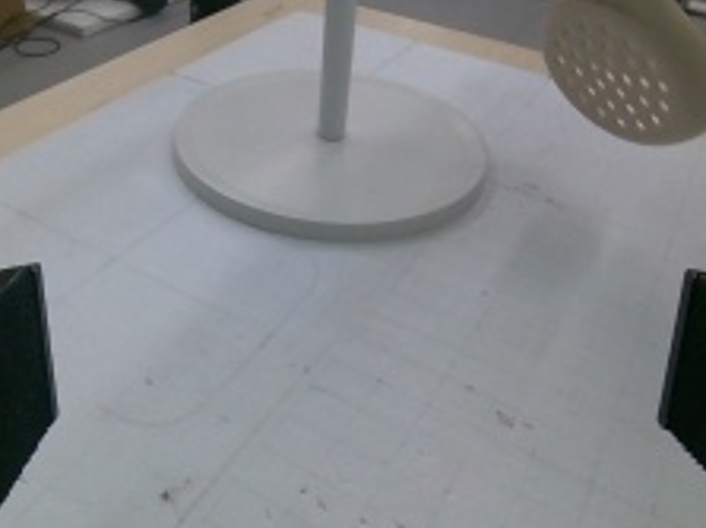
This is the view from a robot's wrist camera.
Q1. What depth does the camera see the spot at <58, 90> at? (in millimetres) Just the number.
A1. 530

Q2. Camera distance of the spot at <286, 49>? (in millimetres) Just the number.
A2. 601

Q3. Estimate the distance between the camera and the spot at <321, 301>. (in millimetres) Just the number.
A3. 347

Q4. Under 700 millimetres from the camera, the spot at <318, 112>? Answer yes or no.
A4. Yes

